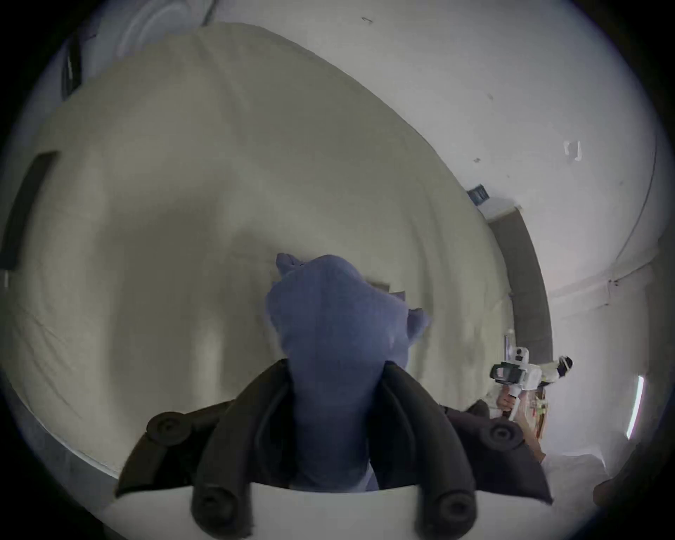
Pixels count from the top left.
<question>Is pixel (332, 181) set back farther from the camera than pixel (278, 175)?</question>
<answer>yes</answer>
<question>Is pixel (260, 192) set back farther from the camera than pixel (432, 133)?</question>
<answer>no</answer>
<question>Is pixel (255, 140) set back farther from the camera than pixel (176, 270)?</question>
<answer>yes</answer>
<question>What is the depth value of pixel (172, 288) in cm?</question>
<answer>roughly 12.1 cm</answer>
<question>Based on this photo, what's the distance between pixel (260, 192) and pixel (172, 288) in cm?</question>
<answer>roughly 13.1 cm</answer>
